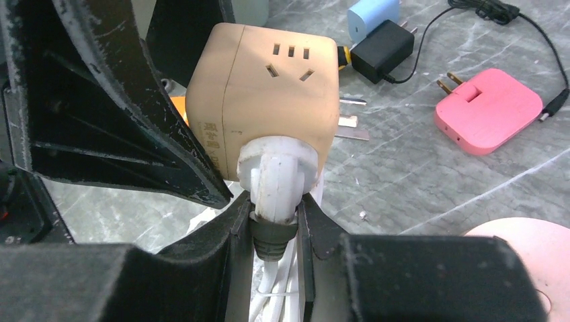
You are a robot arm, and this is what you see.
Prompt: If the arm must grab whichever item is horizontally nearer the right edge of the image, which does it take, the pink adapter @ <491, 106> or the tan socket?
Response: the pink adapter

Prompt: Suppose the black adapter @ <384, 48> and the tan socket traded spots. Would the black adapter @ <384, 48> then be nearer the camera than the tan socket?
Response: yes

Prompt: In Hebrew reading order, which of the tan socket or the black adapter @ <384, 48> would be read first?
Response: the black adapter

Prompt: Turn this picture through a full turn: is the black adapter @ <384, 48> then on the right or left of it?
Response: right

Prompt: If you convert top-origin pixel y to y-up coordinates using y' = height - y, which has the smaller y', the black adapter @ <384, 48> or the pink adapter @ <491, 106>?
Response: the pink adapter

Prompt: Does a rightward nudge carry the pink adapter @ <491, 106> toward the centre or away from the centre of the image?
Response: away from the centre

